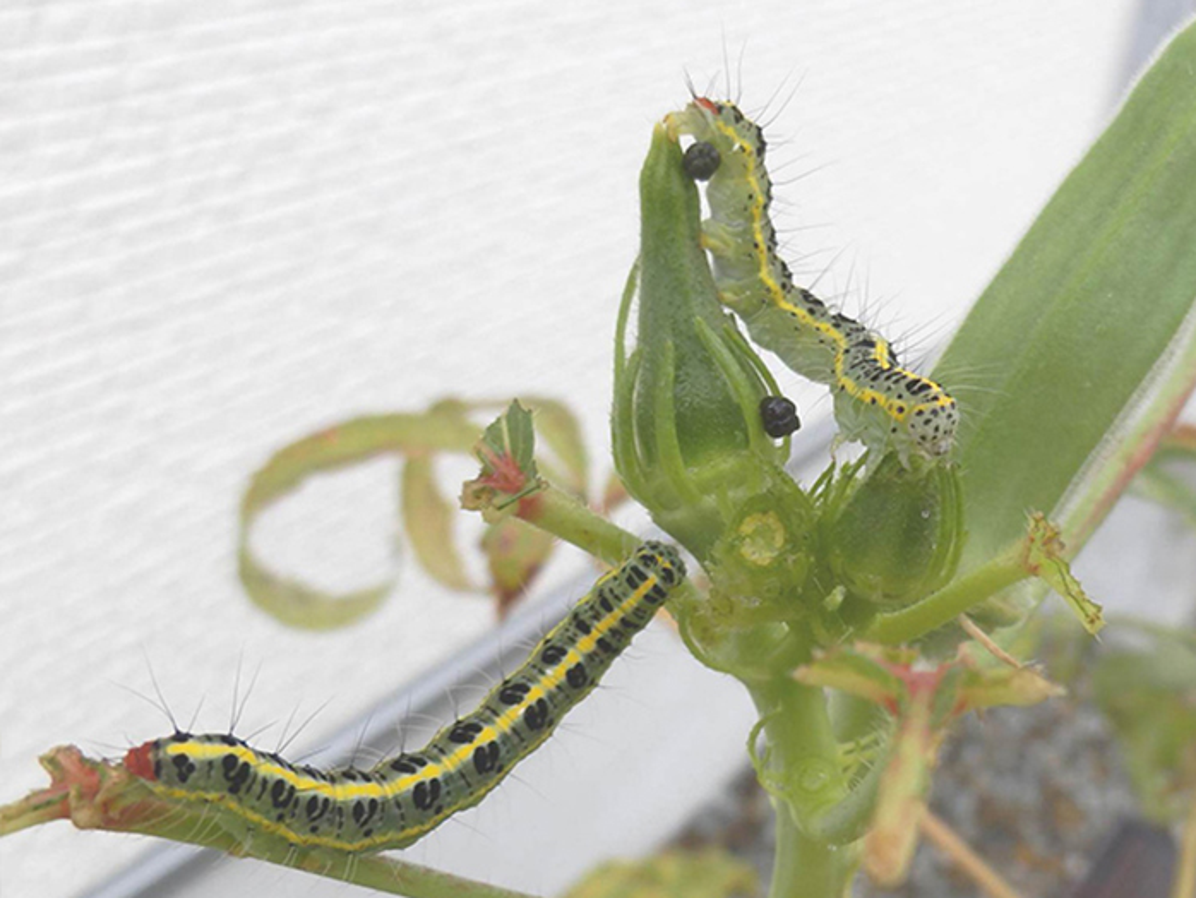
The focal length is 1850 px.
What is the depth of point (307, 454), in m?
0.167
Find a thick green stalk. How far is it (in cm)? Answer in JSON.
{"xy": [802, 789], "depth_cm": 12.5}
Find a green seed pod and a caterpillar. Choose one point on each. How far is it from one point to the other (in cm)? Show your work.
Green seed pod: pixel (687, 374), depth ≈ 12.1 cm
Caterpillar: pixel (429, 768), depth ≈ 12.4 cm
Difference in the image plane ≈ 3.1 cm
Depth difference = 12.4 - 12.1 = 0.3 cm
Distance = √(difference in the image plane² + depth difference²) = √(3.1² + 0.3²) = 3.1 cm
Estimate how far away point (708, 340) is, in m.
0.121
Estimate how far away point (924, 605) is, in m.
0.120
